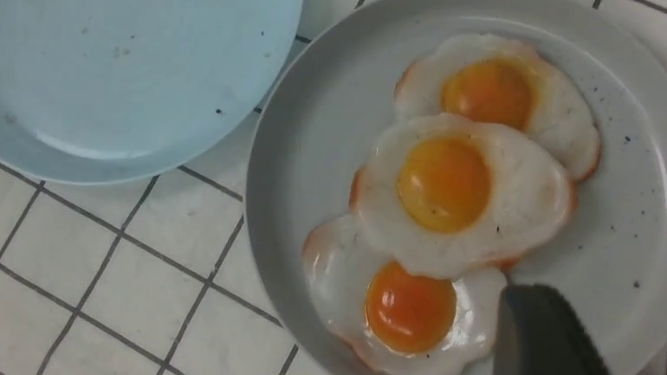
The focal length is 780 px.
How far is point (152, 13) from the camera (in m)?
0.386
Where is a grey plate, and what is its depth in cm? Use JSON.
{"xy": [628, 247], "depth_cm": 31.9}
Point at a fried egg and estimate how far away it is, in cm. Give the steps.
Location: (486, 80)
Endpoints: (412, 64), (595, 127)
Apparent span = √((595 − 412)² + (127 − 64)²) = 194 px
Physical span ≈ 8.2 cm
Distance = focal length × physical span ÷ apparent span = 780 × 8.2 ÷ 194 = 33.0 cm
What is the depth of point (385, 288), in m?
0.323
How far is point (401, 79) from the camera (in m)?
0.351
